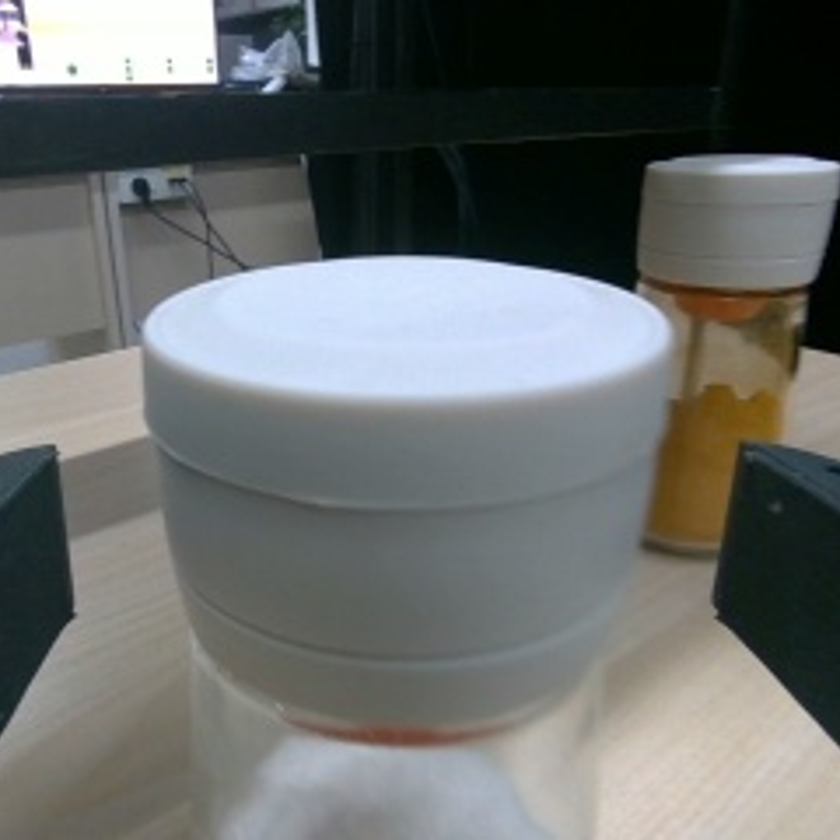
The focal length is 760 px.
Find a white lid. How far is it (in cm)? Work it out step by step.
Location: (736, 208)
Edge pixels: (740, 155), (740, 288)
Size in the image = 288 − 155 = 133 px
Physical size ≈ 4.4 cm
Depth = focal length × physical size ÷ size in the image = 760 × 4.4 ÷ 133 = 25.1 cm
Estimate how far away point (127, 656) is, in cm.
27.0
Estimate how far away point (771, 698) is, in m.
0.244
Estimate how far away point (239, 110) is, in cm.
19.3
